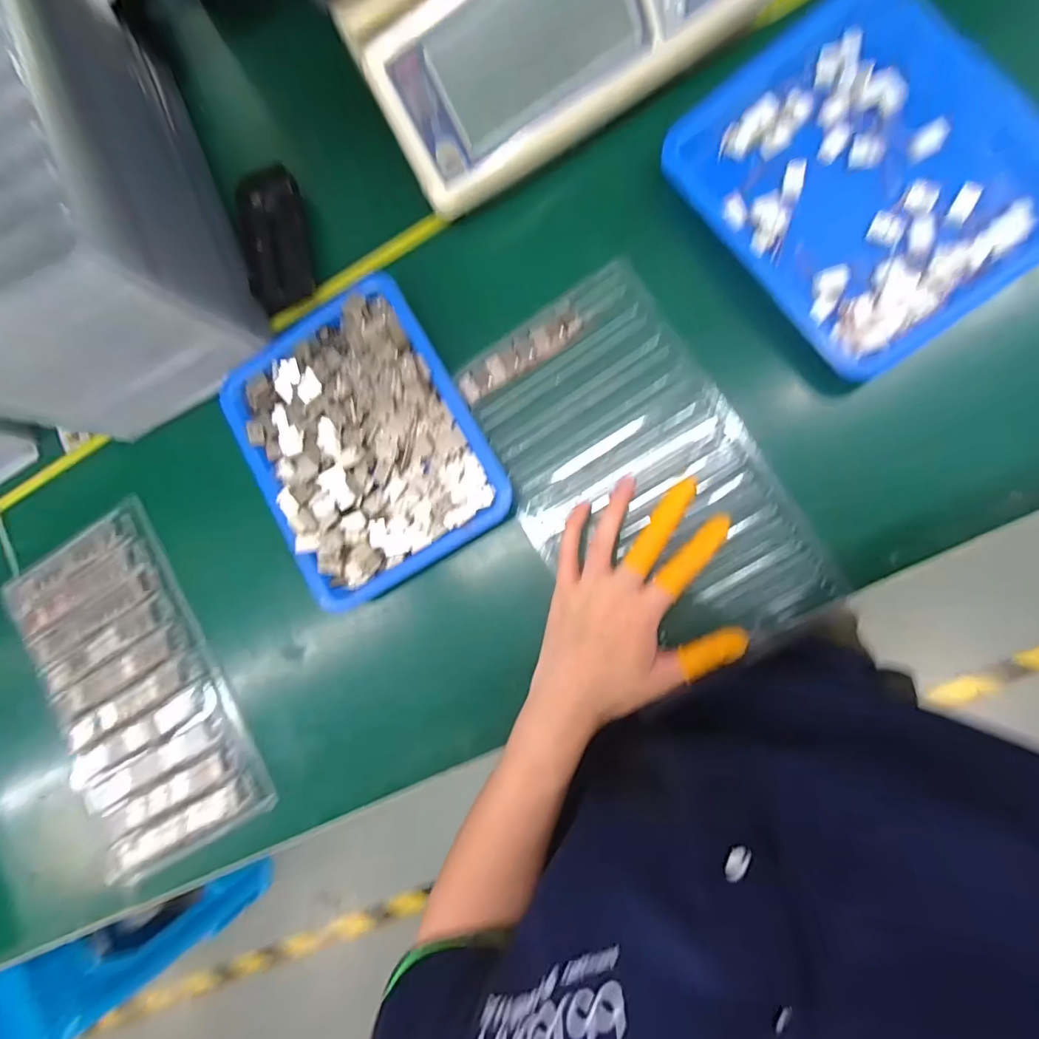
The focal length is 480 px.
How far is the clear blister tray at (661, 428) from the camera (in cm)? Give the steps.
Opposite edges: (532, 316), (764, 647)
True size: about 29.4 cm
Size in pixels = sqrt((764 - 532)^2 + (647 - 316)^2) = 404 px
Distance from the camera = focal length * true size / size in pixels = 480 * 29.4 / 404 = 34.9 cm
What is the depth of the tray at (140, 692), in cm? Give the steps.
Opposite edges: (59, 546), (199, 847)
True size: about 29.1 cm
Size in pixels = sqrt((199 - 59)^2 + (847 - 546)^2) = 332 px
Distance from the camera = focal length * true size / size in pixels = 480 * 29.1 / 332 = 42.1 cm
